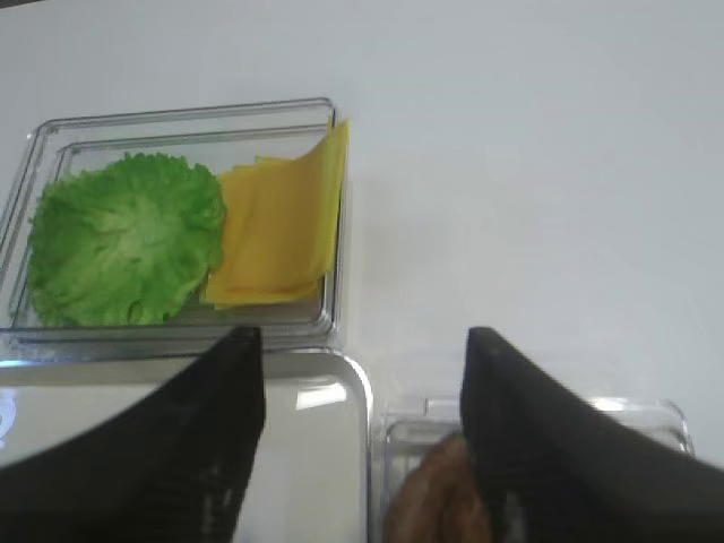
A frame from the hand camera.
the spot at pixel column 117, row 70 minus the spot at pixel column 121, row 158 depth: 7.7 cm
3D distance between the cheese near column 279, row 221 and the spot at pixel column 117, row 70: 22.9 cm
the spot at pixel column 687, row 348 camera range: 29.2 cm
